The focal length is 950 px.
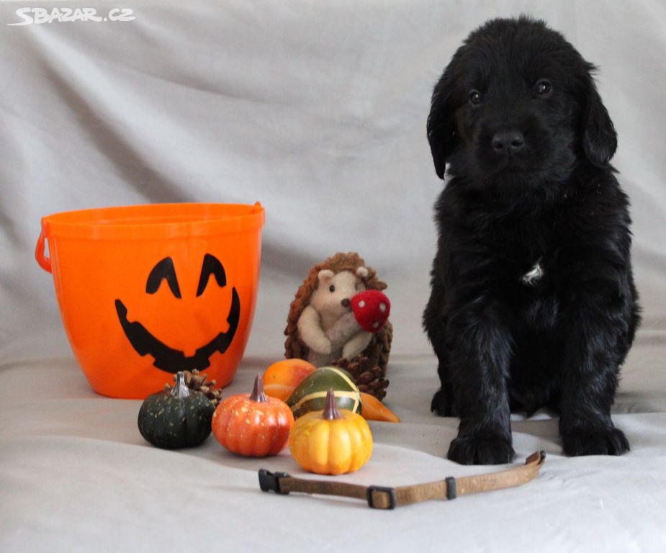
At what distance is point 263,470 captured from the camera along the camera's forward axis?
169 centimetres

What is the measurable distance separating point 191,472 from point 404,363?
1010 millimetres

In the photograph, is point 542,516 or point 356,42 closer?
point 542,516

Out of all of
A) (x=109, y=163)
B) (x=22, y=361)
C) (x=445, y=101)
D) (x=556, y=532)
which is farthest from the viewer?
(x=109, y=163)

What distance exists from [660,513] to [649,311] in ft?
5.09

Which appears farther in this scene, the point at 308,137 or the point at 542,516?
the point at 308,137

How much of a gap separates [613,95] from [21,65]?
2.04 metres

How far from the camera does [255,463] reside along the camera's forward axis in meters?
1.85

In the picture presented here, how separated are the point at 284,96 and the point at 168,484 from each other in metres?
1.91

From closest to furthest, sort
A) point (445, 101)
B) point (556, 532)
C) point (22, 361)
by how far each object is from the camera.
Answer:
point (556, 532) → point (445, 101) → point (22, 361)

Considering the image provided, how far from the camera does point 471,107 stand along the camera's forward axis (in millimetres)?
1916

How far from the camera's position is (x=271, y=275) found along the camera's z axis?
3369mm

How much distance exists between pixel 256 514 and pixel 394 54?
2.14 meters

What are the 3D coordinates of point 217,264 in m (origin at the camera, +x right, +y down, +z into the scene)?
(-0.29, -0.03, 2.33)

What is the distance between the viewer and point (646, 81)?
3354 mm

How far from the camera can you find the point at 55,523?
1564 millimetres

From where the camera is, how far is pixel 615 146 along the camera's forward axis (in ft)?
6.35

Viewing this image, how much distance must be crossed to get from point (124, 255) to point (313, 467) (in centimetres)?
78

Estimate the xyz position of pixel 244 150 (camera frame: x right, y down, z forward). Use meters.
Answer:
(-0.31, -0.44, 3.35)

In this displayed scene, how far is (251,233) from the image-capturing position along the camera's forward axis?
2.41m

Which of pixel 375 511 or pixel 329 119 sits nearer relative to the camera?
pixel 375 511

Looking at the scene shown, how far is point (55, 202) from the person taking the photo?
3.23 m

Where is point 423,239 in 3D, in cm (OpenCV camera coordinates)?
(32, -13, 342)
